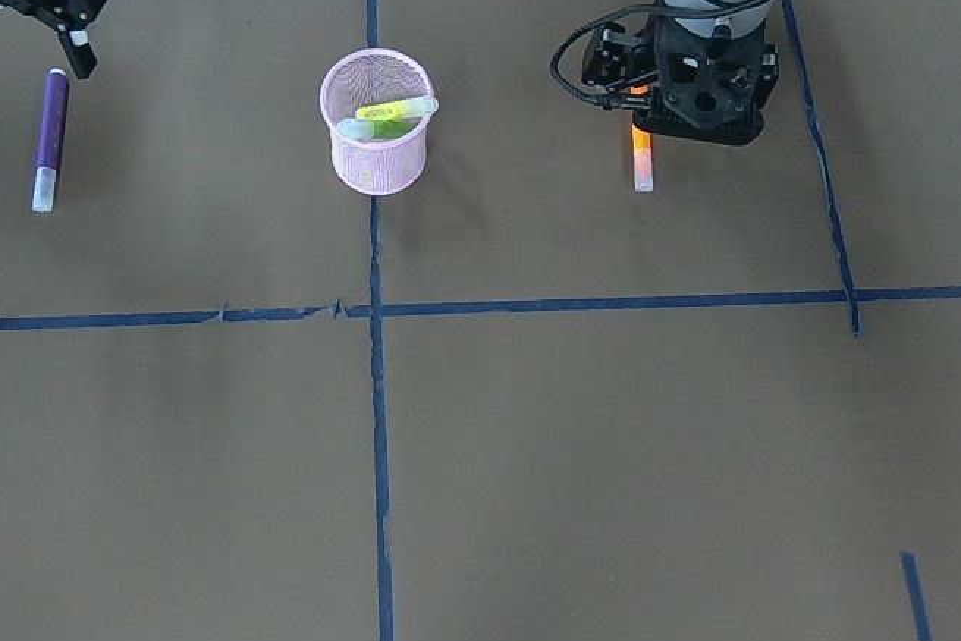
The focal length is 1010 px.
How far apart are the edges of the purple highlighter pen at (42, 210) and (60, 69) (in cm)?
13.2
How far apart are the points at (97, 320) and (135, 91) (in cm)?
21.5
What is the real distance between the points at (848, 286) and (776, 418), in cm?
13.6
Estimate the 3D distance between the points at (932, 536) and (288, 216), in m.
0.571
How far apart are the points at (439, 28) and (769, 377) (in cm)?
42.6
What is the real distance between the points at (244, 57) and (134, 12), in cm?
11.7
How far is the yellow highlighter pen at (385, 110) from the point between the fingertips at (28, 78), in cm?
27.5
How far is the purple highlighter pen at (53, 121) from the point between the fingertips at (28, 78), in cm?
17.8
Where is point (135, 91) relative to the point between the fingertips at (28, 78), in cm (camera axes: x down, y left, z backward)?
-1.0, -1.3, -20.1
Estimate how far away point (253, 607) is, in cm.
74.0
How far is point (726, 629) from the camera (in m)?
0.749
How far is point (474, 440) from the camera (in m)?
0.792
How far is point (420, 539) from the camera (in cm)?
76.4
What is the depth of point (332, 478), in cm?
77.9
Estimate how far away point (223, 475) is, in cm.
77.7
